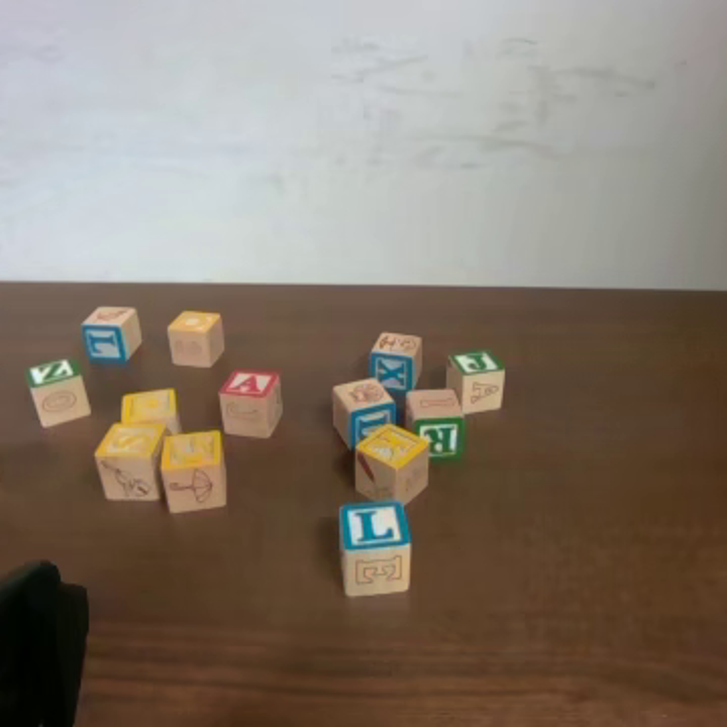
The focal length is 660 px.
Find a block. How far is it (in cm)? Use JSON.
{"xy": [376, 526], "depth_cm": 30.4}
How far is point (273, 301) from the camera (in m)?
0.597
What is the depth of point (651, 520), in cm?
35.6
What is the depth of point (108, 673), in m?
0.270
